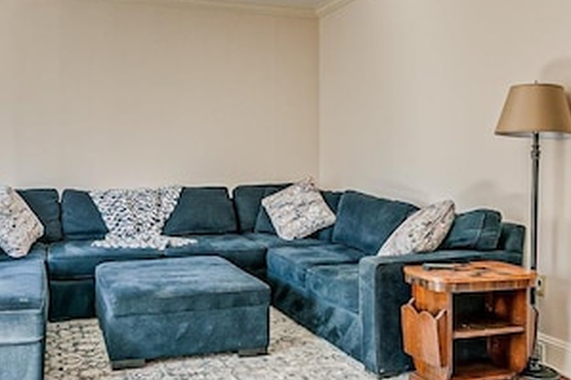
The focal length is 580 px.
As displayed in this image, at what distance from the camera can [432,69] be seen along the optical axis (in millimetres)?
4104

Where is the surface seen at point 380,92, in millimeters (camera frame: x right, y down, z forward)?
(735, -784, 4698)

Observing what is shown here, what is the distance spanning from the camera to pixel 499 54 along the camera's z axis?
3549mm

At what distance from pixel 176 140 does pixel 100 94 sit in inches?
30.8

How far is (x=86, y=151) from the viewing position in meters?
4.78

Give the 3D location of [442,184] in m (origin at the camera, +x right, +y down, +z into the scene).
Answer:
(1.02, -0.05, 4.06)

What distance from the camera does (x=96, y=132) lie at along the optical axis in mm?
4804

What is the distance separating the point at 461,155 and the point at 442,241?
73cm

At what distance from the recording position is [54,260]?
3.80 m

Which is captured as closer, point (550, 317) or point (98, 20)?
point (550, 317)

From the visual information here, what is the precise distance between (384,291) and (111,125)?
9.57 feet

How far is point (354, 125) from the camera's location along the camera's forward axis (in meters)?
5.08

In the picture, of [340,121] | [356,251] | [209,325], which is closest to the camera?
[209,325]

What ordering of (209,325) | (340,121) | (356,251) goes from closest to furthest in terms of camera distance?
(209,325) → (356,251) → (340,121)

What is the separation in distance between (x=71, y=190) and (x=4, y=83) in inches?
41.2

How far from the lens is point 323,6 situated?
5.38 m

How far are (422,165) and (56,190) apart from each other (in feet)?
9.48

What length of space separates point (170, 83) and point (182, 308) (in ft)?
8.44

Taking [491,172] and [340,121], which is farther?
[340,121]

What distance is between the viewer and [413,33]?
4270 mm

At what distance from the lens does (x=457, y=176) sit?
3.92 metres

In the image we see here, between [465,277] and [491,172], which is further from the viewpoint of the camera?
[491,172]

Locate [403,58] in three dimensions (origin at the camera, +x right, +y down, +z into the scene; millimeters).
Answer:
(856, -987, 4392)
